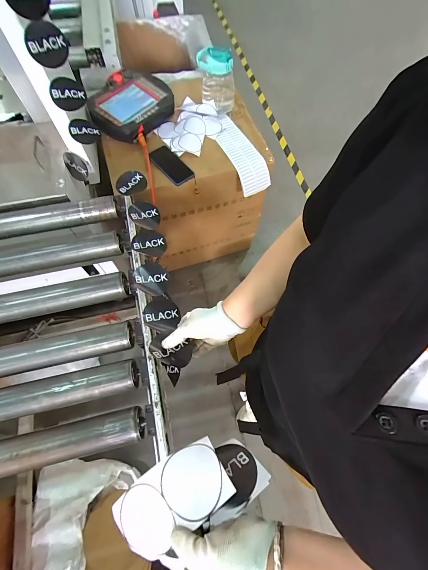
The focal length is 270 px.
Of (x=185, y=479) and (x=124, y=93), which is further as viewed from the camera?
(x=124, y=93)

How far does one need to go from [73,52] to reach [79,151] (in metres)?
0.451

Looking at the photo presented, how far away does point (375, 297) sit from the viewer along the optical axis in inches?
6.32

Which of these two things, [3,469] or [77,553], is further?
[77,553]

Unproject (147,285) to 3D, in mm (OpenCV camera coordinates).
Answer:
(-140, 1, 564)

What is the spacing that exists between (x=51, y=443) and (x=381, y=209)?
0.573 m

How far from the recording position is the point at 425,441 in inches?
5.63

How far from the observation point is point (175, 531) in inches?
12.14

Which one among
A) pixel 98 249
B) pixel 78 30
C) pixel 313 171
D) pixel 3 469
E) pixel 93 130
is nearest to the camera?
pixel 3 469

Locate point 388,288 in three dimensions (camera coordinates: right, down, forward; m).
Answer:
(0.102, 0.002, 0.157)

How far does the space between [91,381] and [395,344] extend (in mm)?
495

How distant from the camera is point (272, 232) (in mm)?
1459

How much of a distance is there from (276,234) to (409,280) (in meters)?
1.388

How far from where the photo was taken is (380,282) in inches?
6.26

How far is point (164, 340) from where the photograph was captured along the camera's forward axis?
47.6 centimetres

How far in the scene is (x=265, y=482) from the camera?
344 millimetres

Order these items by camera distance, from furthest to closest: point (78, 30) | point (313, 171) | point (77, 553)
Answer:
1. point (313, 171)
2. point (78, 30)
3. point (77, 553)

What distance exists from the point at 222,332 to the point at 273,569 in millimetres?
272

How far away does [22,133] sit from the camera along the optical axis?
2.416ft

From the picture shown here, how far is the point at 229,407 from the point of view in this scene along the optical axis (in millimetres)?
1132

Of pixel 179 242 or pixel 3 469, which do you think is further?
pixel 179 242

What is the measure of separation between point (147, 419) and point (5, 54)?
812mm

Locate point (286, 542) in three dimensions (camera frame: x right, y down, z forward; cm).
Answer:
(7.3, 25.9, 26.7)
